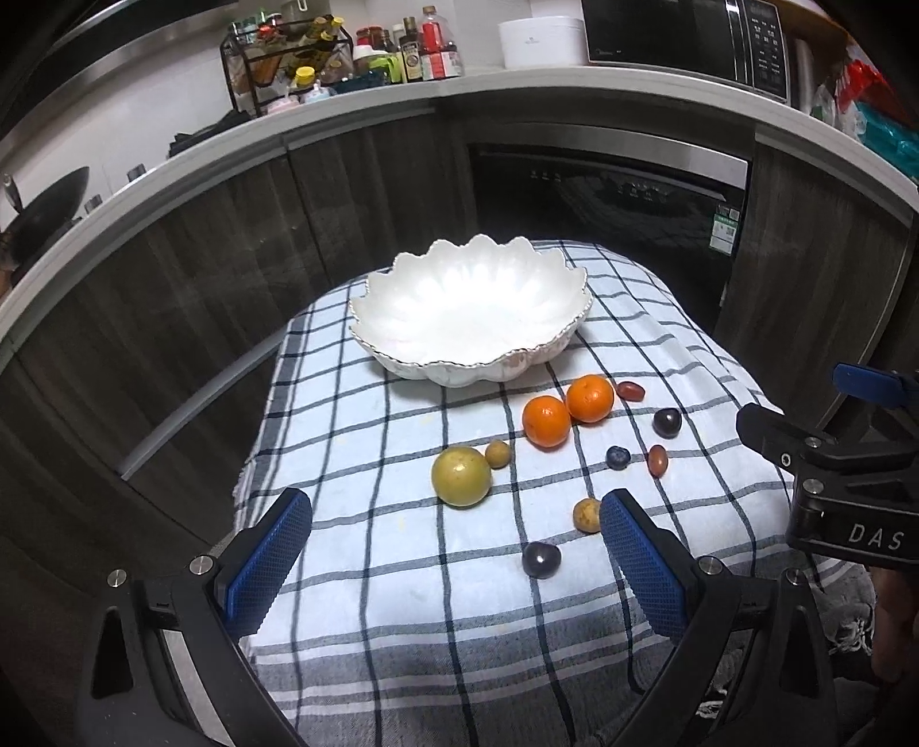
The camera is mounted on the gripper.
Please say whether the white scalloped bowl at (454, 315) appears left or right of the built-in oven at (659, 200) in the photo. left
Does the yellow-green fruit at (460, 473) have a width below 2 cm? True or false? False.
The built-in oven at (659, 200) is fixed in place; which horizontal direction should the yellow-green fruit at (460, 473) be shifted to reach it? right
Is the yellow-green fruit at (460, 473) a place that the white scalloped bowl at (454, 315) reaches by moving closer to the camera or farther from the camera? closer
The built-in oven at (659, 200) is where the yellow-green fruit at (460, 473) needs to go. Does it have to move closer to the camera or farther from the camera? farther
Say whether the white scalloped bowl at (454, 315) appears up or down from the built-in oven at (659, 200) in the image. down
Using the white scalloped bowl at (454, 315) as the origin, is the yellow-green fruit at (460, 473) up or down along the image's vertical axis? down
